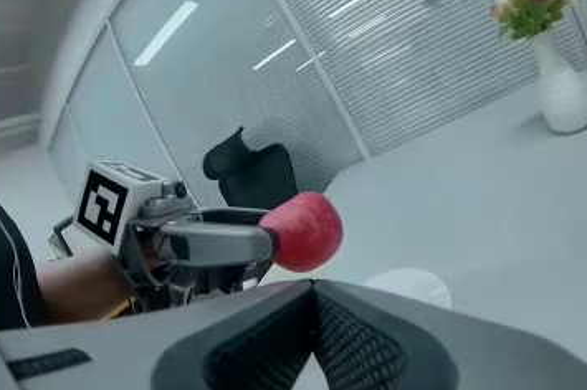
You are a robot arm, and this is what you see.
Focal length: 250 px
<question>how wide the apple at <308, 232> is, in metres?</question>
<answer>About 0.061 metres.</answer>
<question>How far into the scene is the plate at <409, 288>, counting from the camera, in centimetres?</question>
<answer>I'd say 30.8 centimetres.</answer>
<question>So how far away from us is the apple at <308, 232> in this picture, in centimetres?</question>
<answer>Close to 20.1 centimetres.</answer>
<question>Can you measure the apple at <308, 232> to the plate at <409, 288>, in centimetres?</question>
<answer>Around 20.3 centimetres.</answer>
